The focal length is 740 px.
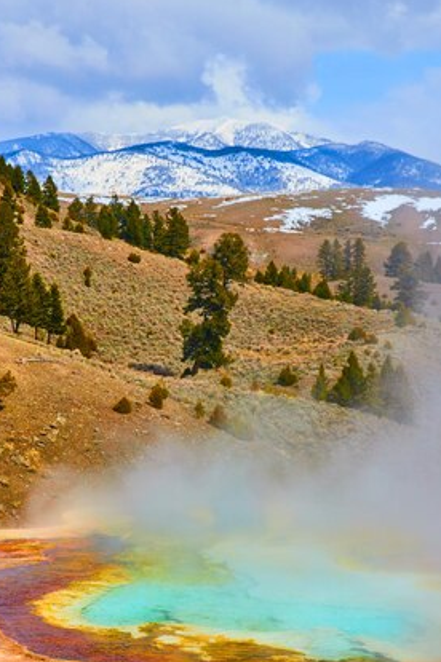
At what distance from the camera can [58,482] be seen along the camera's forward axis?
120 ft

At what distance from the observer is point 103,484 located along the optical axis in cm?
3754

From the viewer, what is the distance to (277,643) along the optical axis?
18.8 m

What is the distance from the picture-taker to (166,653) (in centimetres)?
1790

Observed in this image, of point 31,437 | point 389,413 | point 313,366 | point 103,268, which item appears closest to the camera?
point 31,437

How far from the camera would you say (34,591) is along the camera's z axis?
22.8m

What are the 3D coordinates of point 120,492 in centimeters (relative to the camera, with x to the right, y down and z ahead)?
(-513, 829, 3740)

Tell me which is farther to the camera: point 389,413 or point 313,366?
point 313,366

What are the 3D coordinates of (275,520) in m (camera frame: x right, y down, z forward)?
(2.69, 9.28, 35.31)

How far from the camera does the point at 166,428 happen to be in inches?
1708

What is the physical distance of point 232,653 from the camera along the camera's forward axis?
18.0 meters

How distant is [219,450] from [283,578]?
59.6 ft

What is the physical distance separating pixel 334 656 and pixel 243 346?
54.5 metres

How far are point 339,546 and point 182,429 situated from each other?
15.7 meters

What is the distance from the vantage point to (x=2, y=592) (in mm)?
22533

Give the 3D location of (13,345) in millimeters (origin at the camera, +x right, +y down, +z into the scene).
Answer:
(-12708, 927, 45619)

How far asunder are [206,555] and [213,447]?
15228 mm

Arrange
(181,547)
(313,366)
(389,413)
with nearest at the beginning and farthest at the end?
(181,547)
(389,413)
(313,366)

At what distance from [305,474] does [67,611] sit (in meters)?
24.9

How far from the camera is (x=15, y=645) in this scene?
17961 mm

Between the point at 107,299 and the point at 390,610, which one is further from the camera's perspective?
the point at 107,299

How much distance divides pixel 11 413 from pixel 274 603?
2195cm
